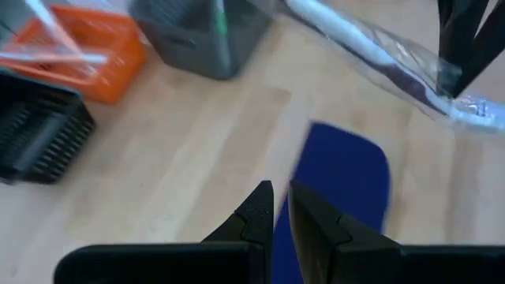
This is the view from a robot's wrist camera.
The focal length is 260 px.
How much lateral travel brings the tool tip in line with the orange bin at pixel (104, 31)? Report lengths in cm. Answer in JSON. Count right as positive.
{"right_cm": -22.0}
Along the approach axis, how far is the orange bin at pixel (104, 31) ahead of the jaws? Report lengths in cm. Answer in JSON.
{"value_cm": 28.8}
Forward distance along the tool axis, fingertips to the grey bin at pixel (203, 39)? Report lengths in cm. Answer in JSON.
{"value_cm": 20.1}
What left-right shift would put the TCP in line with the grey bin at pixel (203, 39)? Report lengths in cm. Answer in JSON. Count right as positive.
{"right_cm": -6.6}
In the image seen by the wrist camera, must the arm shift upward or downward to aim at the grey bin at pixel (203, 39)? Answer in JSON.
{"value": "up"}
